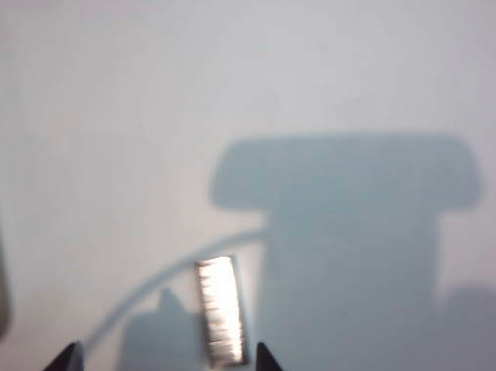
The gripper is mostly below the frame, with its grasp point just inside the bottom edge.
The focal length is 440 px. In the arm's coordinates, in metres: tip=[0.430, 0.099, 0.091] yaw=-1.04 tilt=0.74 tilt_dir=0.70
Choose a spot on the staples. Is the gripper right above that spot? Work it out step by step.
Staples: pixel (219, 312)
Spot straight below the gripper: (207, 322)
Offset right in the picture: about 0.004 m
Offset up in the picture: about 0.003 m
Picture right, in the arm's axes = (cos(yaw), sin(yaw)) = (cos(-1.04), sin(-1.04)) = (0.506, -0.862)
Picture up, in the arm's axes = (-sin(yaw), cos(yaw)) = (0.862, 0.506)
Move = offset right * picture right + offset up * picture up = 0.004 * (0.506, -0.862) + 0.003 * (0.862, 0.506) = (0.005, -0.002) m
Target = tip + move = (0.430, 0.099) + (0.005, -0.002) = (0.435, 0.097) m
Distance to move = sqrt(0.005^2 + (-0.002)^2) = 0.005 m
Lined up (within 0.02 m)? 0.005 < 0.02, so yes
